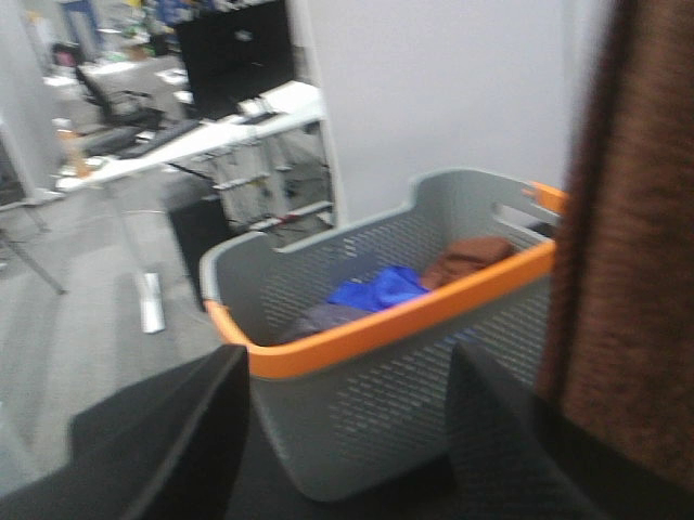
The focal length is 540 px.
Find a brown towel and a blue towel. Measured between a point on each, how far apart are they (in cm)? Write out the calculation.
Brown towel: at (468, 255), depth ~ 69.3 cm
Blue towel: at (394, 286), depth ~ 69.6 cm
Difference across the image ~ 10.4 cm
Depth difference = 69.6 - 69.3 = 0.3 cm
Total distance = sqrt(difference across the image**2 + depth difference**2) = sqrt(10.4**2 + 0.3**2) = 10.4 cm
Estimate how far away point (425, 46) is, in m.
0.801
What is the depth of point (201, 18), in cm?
214.9
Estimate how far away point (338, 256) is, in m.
0.721
